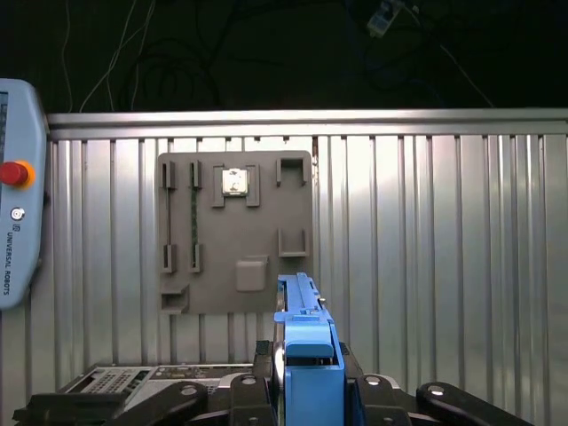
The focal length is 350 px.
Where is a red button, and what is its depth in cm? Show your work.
Location: (14, 173)
Edge pixels: (14, 162), (14, 185)
Apparent size = 185 - 162 = 23 px
True size ~ 2.8 cm
Distance from the camera = focal length * true size / apparent size = 350 * 2.8 / 23 = 42.6 cm
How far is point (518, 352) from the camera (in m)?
0.48
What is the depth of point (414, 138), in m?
0.48
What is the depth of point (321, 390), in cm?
12.2
